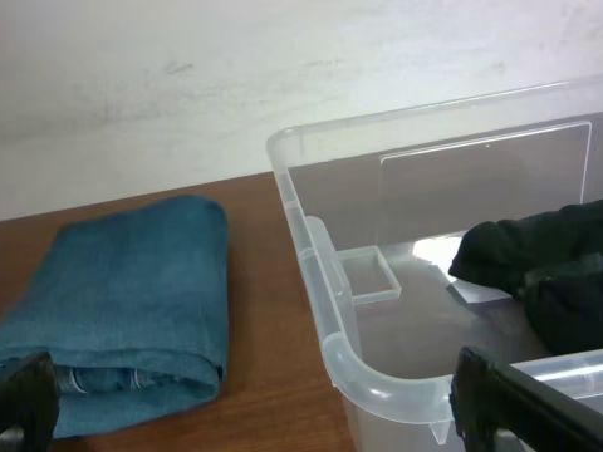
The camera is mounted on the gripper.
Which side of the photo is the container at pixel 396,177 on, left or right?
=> right
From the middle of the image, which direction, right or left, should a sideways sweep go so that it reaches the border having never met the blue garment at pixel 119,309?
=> right
